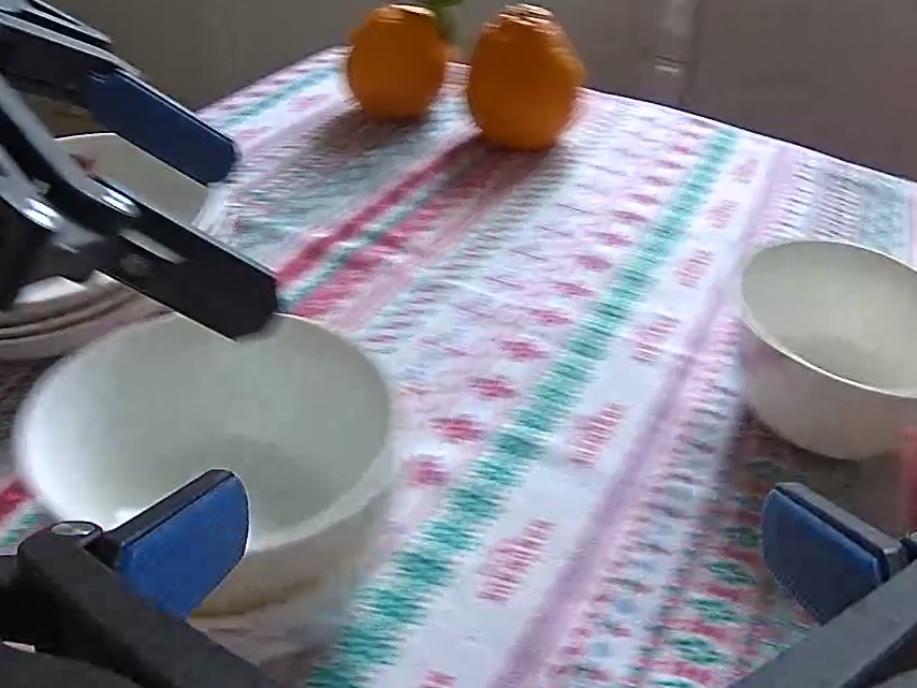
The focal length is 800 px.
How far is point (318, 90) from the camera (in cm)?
59.9
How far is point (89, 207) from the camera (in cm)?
13.9
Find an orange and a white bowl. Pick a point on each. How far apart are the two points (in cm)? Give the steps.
Orange: pixel (525, 73), depth ≈ 49.1 cm
White bowl: pixel (854, 344), depth ≈ 34.5 cm
Offset in the image plane ≈ 22.0 cm
Depth offset = 49.1 − 34.5 = 14.6 cm
Straight-line distance = √(offset in the image plane² + depth offset²) = √(22.0² + 14.6²) = 26.4 cm
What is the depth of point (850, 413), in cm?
27.3
